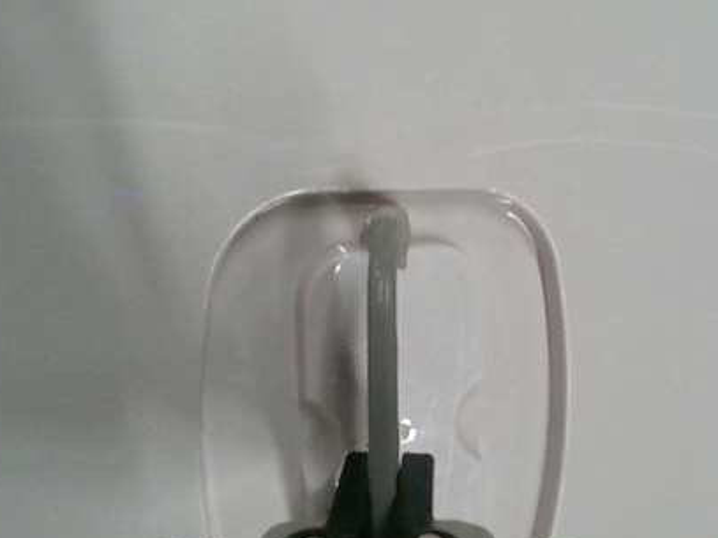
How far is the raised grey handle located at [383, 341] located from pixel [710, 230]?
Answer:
About 5.0 inches apart.
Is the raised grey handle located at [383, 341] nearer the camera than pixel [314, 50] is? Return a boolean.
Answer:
True
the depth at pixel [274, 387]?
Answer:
It's about 6.8 inches away.
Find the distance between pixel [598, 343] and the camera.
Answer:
Around 7.9 inches.
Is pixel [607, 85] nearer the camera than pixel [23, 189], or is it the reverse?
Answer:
Pretty sure it's pixel [23, 189].
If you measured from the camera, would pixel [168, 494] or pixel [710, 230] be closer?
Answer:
It looks like pixel [168, 494] is nearer.
